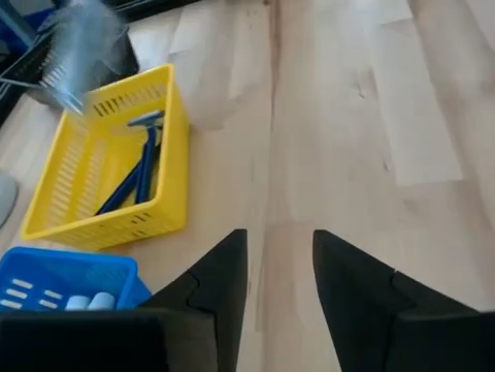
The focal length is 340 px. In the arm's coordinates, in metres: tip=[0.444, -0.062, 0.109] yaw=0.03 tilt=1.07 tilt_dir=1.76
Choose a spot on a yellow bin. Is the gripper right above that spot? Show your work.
Yellow bin: at (96, 150)
Spot straight below the gripper: (324, 340)
Offset right in the picture ≈ -0.187 m
Offset up in the picture ≈ 0.177 m
Picture right, in the arm's axes = (cos(yaw), sin(yaw)) = (cos(0.03), sin(0.03)) = (1.000, 0.030)
Picture up, in the arm's axes = (-sin(yaw), cos(yaw)) = (-0.030, 1.000)
Move = offset right × picture right + offset up × picture up = -0.187 × (1.000, 0.030) + 0.177 × (-0.030, 1.000) = (-0.192, 0.171) m
Goal = tip + move = (0.444, -0.062) + (-0.192, 0.171) = (0.252, 0.109) m
Distance to move = √((-0.192)² + 0.171²) = 0.257 m
Lined up (within 0.02 m)? 0.257 ≥ 0.02, so no
